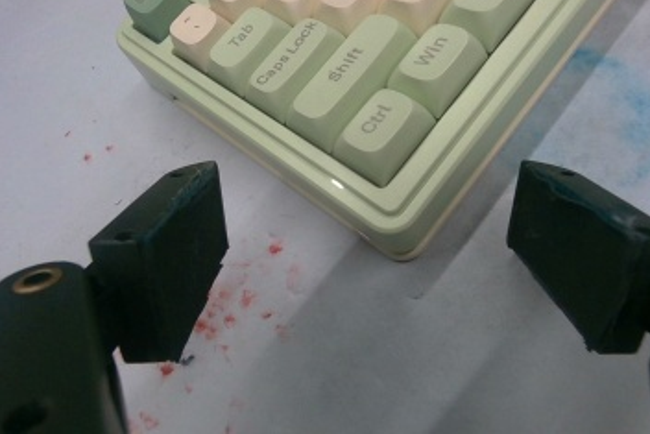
Can you estimate how far the keyboard at (370, 87) is from the Ctrl key at (383, 133)? (Unit: centimeters) A rough figure will do. Leave out the unit. 2
